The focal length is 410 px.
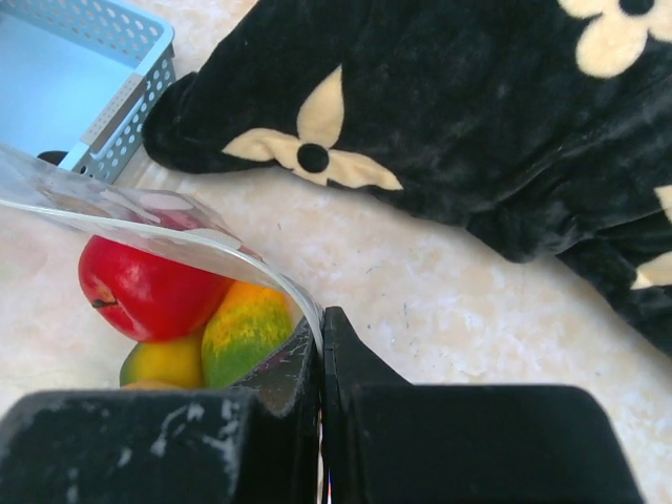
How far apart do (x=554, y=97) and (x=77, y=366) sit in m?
0.431

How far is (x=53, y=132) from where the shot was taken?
1.344 ft

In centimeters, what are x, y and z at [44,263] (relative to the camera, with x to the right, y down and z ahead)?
(-26.5, 0.7, 37.1)

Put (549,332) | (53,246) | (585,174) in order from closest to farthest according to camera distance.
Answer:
(585,174)
(53,246)
(549,332)

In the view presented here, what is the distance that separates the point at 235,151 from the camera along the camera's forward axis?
36.8 centimetres

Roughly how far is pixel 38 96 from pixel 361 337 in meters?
0.413

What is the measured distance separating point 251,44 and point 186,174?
159 mm

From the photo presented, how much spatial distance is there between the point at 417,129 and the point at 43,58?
411mm

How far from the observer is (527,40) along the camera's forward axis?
0.915 feet

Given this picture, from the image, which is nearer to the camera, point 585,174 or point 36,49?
point 585,174

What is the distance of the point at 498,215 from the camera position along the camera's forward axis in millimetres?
362

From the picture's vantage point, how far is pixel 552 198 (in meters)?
0.330

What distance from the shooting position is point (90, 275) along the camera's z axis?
22.6 centimetres

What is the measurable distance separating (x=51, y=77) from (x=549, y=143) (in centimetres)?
48.8

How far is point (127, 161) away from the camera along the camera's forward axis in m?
0.408

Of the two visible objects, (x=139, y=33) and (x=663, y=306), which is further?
(x=139, y=33)

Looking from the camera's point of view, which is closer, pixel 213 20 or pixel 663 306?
pixel 663 306

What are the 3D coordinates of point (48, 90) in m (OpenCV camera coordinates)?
(-0.300, -0.172, 0.424)

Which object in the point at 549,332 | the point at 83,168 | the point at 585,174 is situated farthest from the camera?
the point at 549,332

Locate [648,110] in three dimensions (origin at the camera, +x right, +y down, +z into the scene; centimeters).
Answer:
(21.4, -9.9, 27.9)

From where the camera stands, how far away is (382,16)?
0.954ft

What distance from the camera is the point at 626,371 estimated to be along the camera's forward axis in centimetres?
41.2

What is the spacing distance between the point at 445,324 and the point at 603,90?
23.2cm
